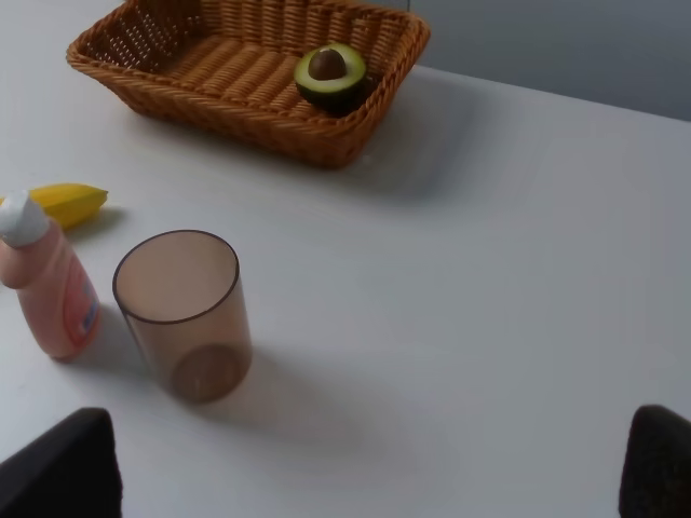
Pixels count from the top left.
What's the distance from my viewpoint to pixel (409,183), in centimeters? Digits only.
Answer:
55.3
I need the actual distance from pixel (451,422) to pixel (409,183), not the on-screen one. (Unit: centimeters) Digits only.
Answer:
22.2
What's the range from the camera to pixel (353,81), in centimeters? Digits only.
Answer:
57.4
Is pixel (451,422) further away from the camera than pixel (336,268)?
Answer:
no
